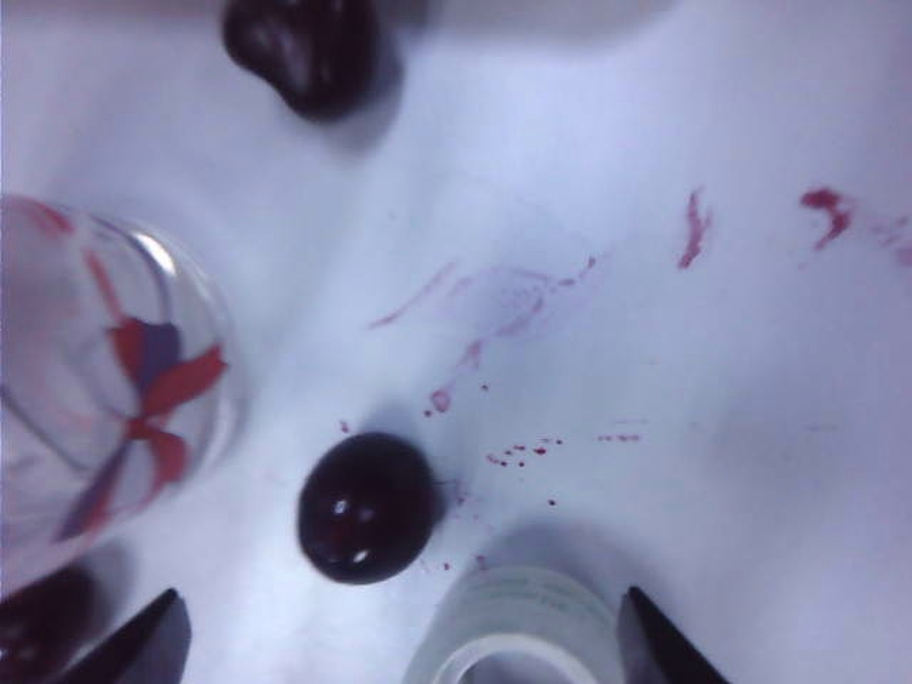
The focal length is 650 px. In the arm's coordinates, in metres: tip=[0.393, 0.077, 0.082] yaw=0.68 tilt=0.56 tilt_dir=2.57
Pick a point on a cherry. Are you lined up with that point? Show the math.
Cherry: pixel (368, 502)
Spot straight below the gripper: (466, 507)
Error right in the image ≈ -0.016 m
Error up in the image ≈ 0.006 m
Image right, in the arm's axes = (cos(yaw), sin(yaw)) = (cos(0.68), sin(0.68)) = (0.778, 0.629)
Image up, in the arm's axes = (-sin(yaw), cos(yaw)) = (-0.629, 0.778)
Move = error right * image right + error up * image up = -0.016 * (0.778, 0.629) + 0.006 * (-0.629, 0.778) = (-0.016, -0.005) m
New position = tip + move = (0.393, 0.077) + (-0.016, -0.005) = (0.377, 0.072) m
Length of the move = sqrt((-0.016)^2 + (-0.005)^2) = 0.017 m
Lined up (within 0.02 m)? 0.017 < 0.02, so yes
